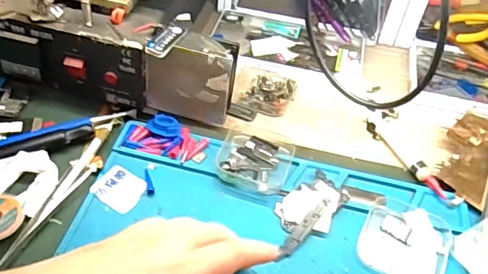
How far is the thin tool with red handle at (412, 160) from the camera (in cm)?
44.6
